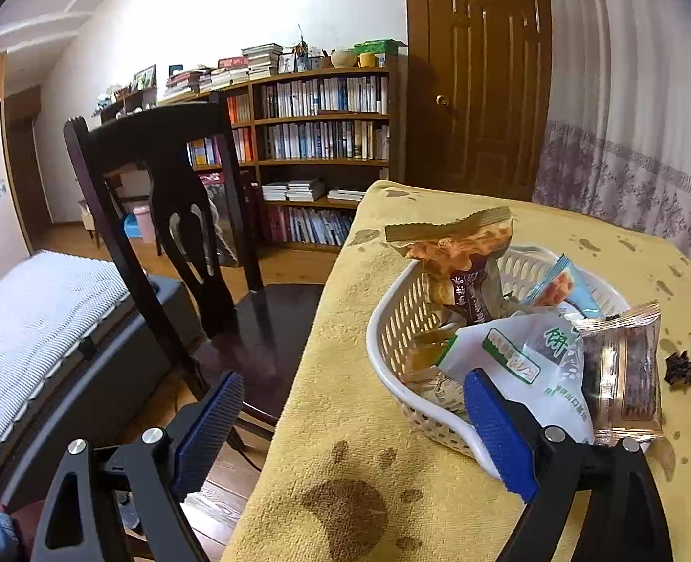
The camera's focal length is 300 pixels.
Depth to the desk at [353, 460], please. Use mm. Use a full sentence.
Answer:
Seen from the camera, the desk at [353, 460] lies at a depth of 134 mm.
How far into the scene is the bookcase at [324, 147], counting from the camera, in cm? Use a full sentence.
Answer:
The distance from the camera to the bookcase at [324, 147] is 161.0 cm.
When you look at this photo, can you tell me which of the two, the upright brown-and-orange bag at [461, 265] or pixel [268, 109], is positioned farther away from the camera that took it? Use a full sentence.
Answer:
Comparing the upright brown-and-orange bag at [461, 265] with pixel [268, 109], the object at greater depth is pixel [268, 109].
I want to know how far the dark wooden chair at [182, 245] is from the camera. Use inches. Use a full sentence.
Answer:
The range from the camera to the dark wooden chair at [182, 245] is 22.3 in.
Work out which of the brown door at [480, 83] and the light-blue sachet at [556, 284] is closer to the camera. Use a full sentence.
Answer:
From the camera's viewpoint, the closer of the brown door at [480, 83] and the light-blue sachet at [556, 284] is the light-blue sachet.
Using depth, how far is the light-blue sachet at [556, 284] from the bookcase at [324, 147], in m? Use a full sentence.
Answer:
The vector from the light-blue sachet at [556, 284] to the bookcase at [324, 147] has a length of 1.647 m.
